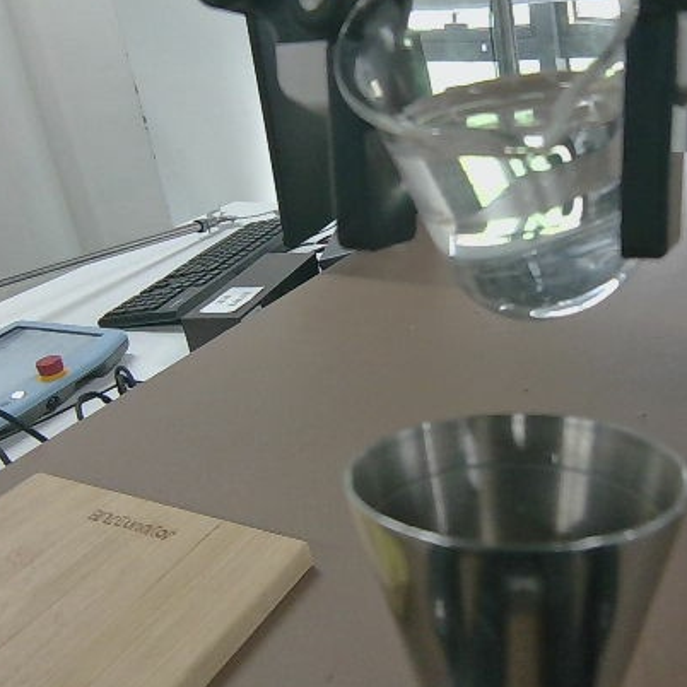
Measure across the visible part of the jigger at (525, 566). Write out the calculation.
Actual span ≈ 8.6 cm
Edges: (373, 566), (663, 566)
Span in pixels = 663 - 373 = 290 px
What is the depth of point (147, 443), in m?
0.62
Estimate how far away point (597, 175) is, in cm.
16.3
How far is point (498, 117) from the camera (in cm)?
15.8
